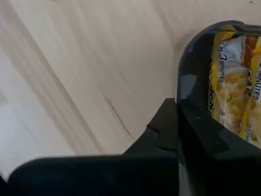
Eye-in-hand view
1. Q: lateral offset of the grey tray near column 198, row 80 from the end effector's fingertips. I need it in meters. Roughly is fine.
right: 0.02 meters
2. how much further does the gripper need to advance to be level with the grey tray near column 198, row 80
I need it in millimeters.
~64 millimeters
